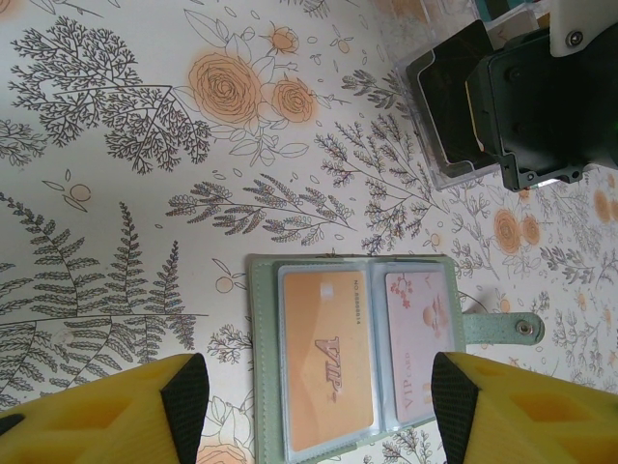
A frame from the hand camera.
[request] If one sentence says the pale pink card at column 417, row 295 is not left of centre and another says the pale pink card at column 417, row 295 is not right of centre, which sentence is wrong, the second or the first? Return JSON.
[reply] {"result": "the second"}
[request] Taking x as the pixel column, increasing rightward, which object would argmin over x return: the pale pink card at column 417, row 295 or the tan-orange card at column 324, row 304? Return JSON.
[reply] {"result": "the tan-orange card"}
